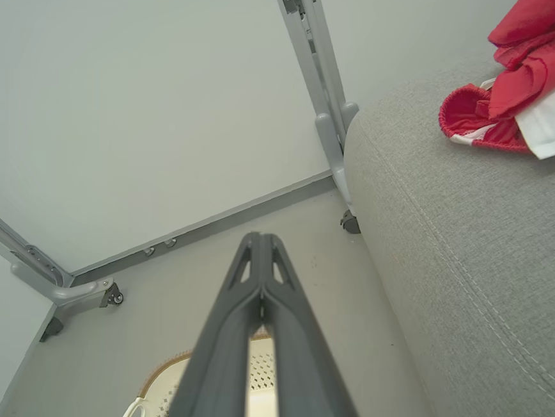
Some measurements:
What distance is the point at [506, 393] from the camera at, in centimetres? roughly 21.0 centimetres
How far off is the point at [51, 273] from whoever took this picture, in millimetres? roughly 946 millimetres
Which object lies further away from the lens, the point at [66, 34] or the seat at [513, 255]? the point at [66, 34]
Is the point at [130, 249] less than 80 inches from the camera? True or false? true
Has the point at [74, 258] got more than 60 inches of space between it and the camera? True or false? false
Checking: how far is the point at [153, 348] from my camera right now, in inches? roughly 28.9 inches
